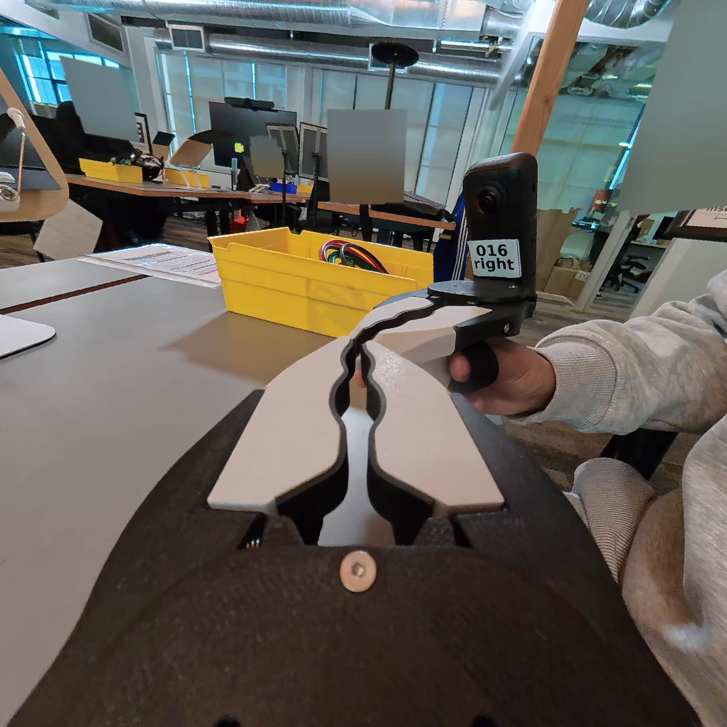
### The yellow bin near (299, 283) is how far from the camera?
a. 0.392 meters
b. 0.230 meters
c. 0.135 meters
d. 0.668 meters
a.

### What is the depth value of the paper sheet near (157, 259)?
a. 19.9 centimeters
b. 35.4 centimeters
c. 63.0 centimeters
c.

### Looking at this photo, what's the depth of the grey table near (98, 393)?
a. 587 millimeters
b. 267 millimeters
b.

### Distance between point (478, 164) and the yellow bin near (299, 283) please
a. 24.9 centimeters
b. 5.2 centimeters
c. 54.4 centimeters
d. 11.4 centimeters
a.

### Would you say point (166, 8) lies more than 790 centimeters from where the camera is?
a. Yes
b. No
b.

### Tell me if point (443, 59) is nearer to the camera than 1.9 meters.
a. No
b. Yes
a.

